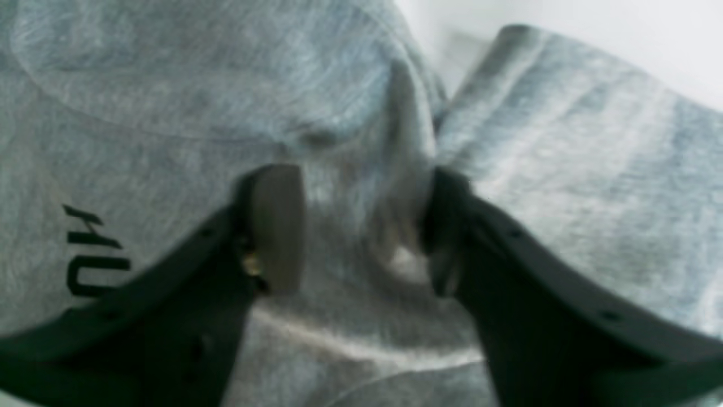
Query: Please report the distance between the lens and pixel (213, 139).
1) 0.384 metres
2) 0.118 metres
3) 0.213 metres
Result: 2
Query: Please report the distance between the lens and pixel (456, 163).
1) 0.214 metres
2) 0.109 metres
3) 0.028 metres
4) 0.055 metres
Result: 2
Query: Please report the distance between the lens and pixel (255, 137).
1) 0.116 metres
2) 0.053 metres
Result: 1
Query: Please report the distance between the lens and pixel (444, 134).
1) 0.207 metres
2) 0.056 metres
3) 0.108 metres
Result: 3
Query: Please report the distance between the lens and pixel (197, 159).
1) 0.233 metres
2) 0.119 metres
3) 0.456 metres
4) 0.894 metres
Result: 2
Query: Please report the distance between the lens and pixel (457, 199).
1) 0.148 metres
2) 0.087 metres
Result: 2
